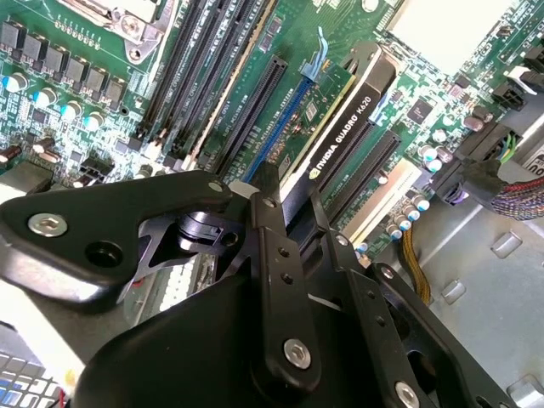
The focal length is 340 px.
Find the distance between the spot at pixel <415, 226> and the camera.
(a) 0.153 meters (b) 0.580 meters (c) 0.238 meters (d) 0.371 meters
(c)
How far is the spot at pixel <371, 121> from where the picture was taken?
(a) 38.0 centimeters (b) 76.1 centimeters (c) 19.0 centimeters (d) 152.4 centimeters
(c)
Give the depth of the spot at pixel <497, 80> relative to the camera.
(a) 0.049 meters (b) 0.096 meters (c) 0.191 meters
(c)
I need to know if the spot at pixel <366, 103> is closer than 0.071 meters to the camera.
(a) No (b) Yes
(a)
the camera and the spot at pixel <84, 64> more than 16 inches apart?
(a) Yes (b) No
(b)
